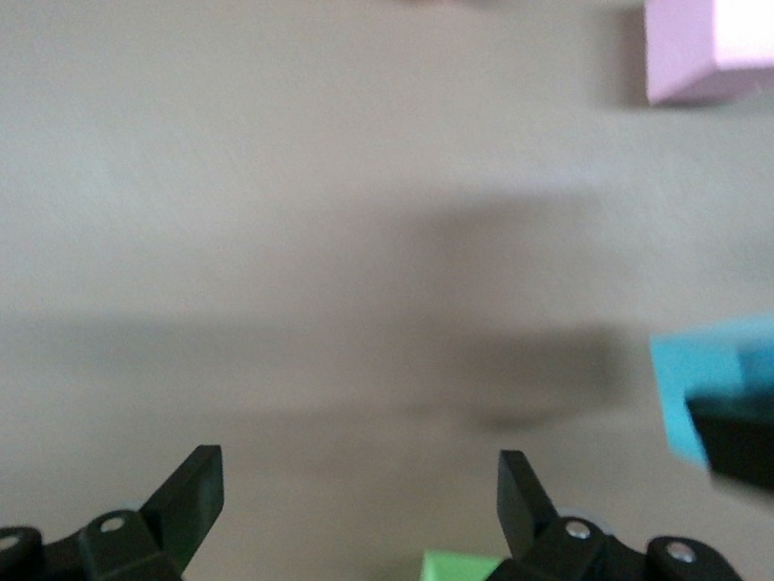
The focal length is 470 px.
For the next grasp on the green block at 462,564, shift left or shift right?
right
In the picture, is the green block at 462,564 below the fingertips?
yes
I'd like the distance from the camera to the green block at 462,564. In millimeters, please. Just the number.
304
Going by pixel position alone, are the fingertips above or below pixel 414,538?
above
